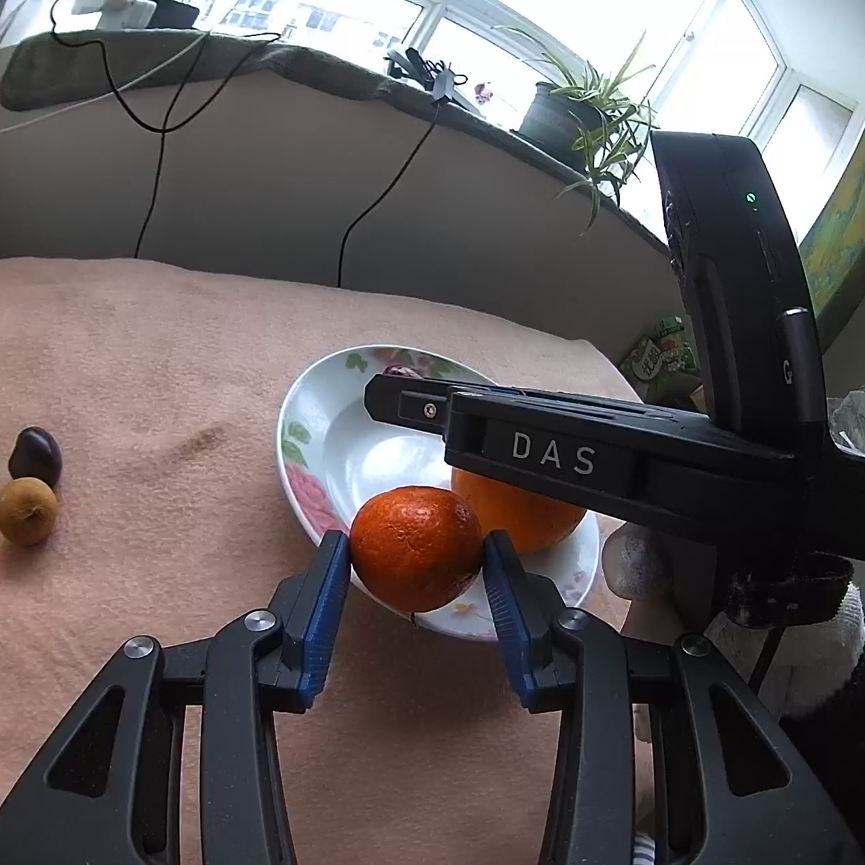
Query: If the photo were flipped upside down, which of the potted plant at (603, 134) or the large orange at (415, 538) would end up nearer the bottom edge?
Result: the potted plant
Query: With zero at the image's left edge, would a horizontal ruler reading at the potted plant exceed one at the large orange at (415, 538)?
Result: yes
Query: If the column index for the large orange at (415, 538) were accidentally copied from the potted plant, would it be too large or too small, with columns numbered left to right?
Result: too large
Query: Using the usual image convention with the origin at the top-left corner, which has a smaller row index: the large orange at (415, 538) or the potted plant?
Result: the potted plant
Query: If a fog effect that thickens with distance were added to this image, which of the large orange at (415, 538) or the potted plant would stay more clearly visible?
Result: the large orange
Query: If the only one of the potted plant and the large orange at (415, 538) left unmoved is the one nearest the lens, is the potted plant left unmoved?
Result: no
